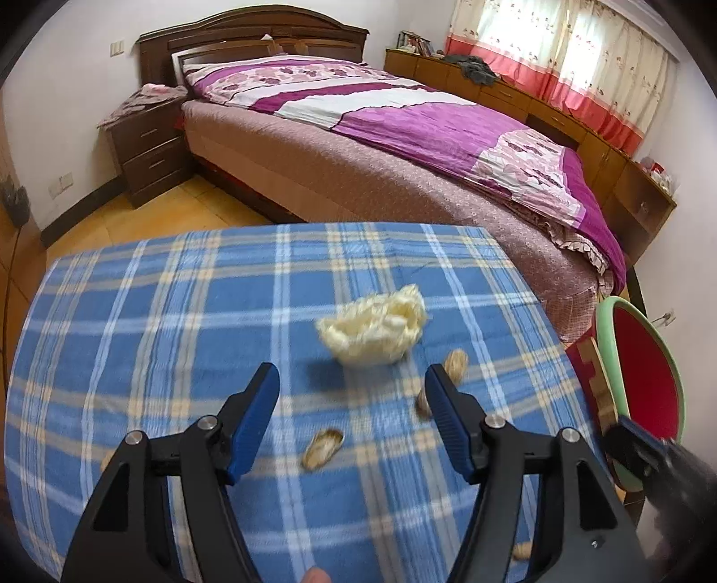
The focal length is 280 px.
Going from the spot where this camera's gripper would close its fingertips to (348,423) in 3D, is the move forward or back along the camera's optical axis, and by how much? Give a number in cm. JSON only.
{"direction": "forward", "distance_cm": 2.7}

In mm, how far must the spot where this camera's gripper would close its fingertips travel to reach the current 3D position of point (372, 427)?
54

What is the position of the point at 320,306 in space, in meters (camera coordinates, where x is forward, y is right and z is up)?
(0.209, -0.027, -0.007)

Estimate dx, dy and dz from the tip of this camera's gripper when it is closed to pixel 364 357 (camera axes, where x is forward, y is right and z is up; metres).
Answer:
(0.026, 0.005, 0.000)

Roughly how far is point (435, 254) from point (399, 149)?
513 millimetres

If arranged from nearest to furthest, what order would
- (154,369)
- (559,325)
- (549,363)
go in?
(154,369) < (549,363) < (559,325)

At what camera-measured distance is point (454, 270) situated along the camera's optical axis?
259 mm

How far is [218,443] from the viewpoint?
68 millimetres

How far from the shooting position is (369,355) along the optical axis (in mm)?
156

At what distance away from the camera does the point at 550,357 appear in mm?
208

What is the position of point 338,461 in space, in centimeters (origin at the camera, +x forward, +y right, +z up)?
(14.1, -1.0, -9.7)

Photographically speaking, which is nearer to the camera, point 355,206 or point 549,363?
point 549,363

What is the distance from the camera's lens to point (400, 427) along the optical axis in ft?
0.52

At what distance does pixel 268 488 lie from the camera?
0.406 ft

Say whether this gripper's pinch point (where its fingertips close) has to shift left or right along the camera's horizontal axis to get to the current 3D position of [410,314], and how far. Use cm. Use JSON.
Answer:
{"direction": "right", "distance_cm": 3.4}

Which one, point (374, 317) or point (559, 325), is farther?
point (559, 325)

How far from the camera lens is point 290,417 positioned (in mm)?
154

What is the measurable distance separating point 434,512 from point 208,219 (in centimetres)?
128.7

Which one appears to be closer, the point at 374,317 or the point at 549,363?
the point at 374,317

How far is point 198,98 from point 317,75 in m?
0.75

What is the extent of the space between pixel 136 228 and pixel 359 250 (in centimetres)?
134.0

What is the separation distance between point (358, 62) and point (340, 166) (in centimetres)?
220.1

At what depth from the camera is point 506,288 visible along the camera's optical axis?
10.10 inches

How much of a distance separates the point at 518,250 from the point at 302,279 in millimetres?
512

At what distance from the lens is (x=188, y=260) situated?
217 millimetres

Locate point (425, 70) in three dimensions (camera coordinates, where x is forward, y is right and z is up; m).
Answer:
(2.181, 0.758, 2.462)

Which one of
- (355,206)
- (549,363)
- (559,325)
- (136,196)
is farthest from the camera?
(136,196)
